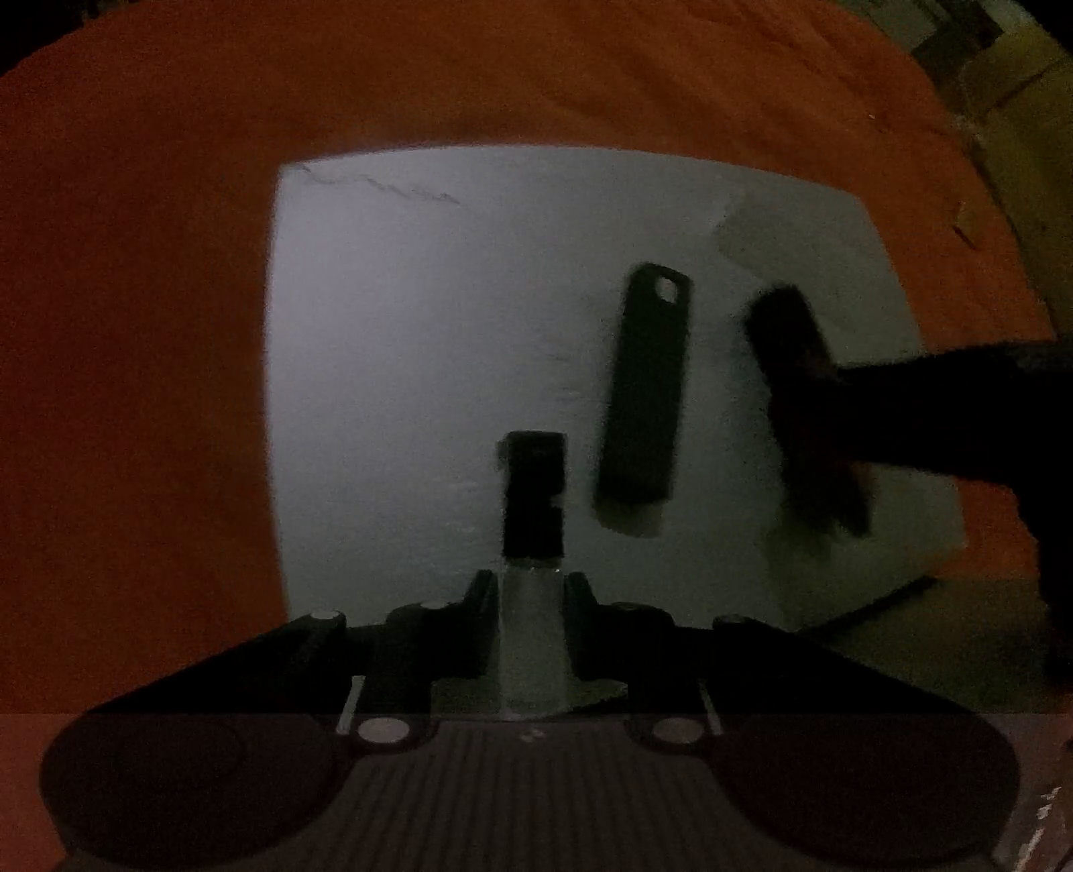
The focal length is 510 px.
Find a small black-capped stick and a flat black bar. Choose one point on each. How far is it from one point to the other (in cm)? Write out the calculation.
Small black-capped stick: pixel (534, 497), depth ≈ 18.0 cm
Flat black bar: pixel (644, 396), depth ≈ 19.0 cm
Difference in the image plane ≈ 5.7 cm
Depth difference = 19.0 - 18.0 = 1.0 cm
Total distance = √(difference in the image plane² + depth difference²) = √(5.7² + 1.0²) = 5.8 cm
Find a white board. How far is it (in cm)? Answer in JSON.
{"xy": [430, 349], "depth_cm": 19.4}
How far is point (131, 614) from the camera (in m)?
0.165
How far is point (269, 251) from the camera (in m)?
0.206
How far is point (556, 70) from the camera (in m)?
0.267
